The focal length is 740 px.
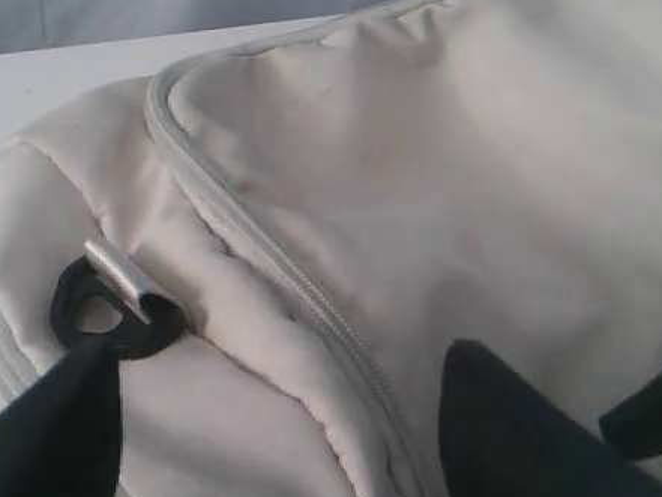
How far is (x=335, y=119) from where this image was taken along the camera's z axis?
0.322m

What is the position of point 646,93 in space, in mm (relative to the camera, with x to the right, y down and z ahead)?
(144, -72, 351)

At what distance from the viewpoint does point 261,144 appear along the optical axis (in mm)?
287

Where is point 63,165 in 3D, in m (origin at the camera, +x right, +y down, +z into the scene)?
(-0.091, -0.028, 0.245)

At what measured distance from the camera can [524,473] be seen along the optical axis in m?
0.090

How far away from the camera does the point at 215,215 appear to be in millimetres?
236

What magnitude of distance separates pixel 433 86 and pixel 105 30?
0.437m

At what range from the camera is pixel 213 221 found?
9.27 inches

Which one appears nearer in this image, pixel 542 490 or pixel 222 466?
pixel 542 490

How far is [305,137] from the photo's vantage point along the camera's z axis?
0.308m

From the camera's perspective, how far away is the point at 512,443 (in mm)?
93

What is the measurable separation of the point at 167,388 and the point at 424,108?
21.1 cm

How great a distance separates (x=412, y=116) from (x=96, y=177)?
6.31 inches

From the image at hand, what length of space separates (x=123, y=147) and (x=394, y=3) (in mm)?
191

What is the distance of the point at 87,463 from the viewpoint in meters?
0.100

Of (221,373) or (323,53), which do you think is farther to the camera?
(323,53)

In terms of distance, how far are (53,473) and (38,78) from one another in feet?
1.738

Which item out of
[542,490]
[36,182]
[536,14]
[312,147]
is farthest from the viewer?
[536,14]

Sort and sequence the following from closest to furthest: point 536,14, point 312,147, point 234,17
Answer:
point 312,147, point 536,14, point 234,17

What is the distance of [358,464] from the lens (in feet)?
0.599

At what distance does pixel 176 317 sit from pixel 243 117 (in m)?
0.108

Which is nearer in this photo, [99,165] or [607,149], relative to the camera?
[99,165]

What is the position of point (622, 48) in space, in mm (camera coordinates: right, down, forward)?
(141, -98, 368)
